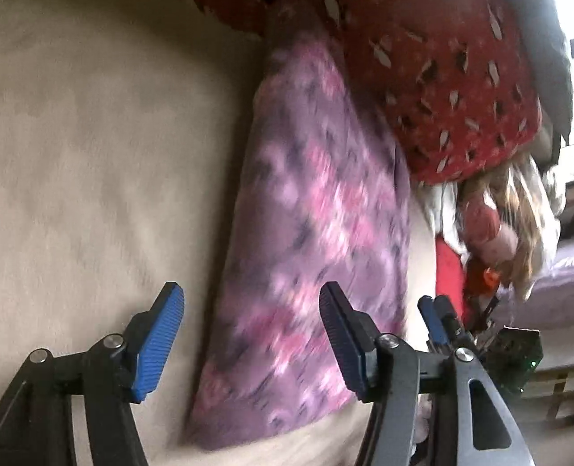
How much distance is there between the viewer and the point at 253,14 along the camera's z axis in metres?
0.207

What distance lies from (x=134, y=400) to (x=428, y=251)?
477 mm

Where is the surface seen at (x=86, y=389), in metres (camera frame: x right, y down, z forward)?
(-0.052, 0.044, 0.050)

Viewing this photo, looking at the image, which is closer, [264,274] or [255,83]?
[264,274]

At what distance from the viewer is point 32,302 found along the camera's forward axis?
8.8cm

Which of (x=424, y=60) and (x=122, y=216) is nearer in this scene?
(x=122, y=216)

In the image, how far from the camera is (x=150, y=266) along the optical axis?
0.449ft

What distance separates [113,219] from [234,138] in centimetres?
10.5

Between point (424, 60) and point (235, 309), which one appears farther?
point (424, 60)

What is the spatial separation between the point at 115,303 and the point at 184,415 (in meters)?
0.085

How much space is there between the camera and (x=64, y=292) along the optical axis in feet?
0.332

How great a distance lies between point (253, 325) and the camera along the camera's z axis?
0.134 meters

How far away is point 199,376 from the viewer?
15.0 cm

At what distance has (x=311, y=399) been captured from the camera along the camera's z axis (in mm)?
157

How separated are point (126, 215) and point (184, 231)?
3.7 centimetres

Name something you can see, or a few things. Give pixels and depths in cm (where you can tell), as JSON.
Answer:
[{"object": "red patterned cushion", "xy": [421, 35], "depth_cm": 20.5}, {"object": "beige bed cover", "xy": [42, 146], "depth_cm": 9.7}, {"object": "purple-pink patterned garment", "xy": [309, 236]}]

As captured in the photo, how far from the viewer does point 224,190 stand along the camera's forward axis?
17.8 centimetres

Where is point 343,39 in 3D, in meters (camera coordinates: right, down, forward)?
(0.065, -0.200, 0.231)
